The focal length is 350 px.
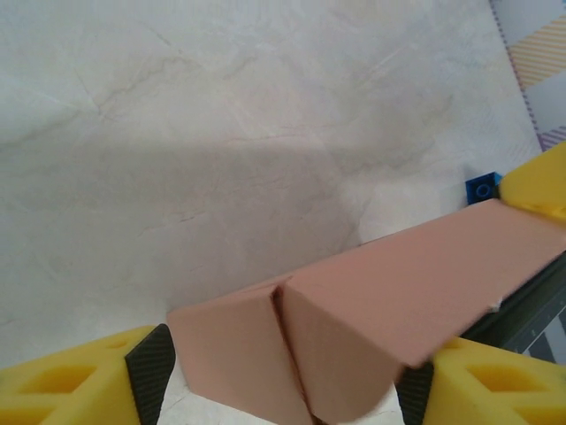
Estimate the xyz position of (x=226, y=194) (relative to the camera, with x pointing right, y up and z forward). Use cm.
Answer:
(-3.1, 1.2, 21.1)

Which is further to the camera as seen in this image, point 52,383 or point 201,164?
point 201,164

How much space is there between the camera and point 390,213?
11.55 inches

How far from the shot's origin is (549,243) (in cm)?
13.1

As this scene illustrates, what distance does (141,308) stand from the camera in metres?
0.168

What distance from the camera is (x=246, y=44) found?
25.4 centimetres

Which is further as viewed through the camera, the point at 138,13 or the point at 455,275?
the point at 138,13

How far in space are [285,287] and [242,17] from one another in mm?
236

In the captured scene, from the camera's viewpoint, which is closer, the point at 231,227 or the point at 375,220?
the point at 231,227

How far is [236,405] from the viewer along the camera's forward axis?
13.4 centimetres

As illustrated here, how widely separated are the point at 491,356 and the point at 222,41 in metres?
0.242

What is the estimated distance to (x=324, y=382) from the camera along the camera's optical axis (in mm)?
88

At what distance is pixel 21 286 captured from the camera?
145mm

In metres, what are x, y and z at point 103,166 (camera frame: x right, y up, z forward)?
(-0.089, 0.024, 0.176)

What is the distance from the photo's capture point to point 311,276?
0.097 meters

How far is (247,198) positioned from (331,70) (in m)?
0.156

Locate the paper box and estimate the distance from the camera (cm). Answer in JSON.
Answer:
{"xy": [380, 310], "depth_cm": 8.3}

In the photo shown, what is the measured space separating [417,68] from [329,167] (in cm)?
21.4
